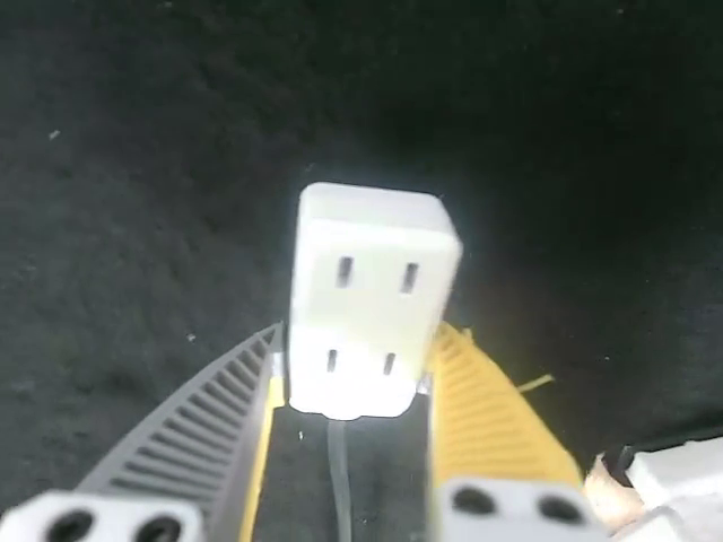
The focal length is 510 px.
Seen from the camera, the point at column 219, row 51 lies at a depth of 12.9 cm.
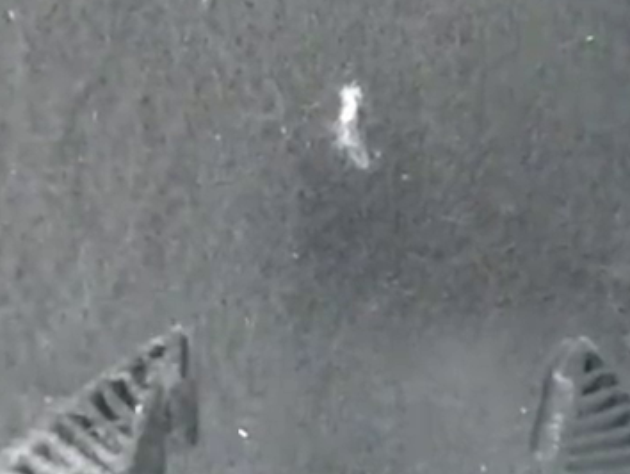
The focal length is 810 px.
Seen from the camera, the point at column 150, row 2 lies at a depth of 14.1 cm.
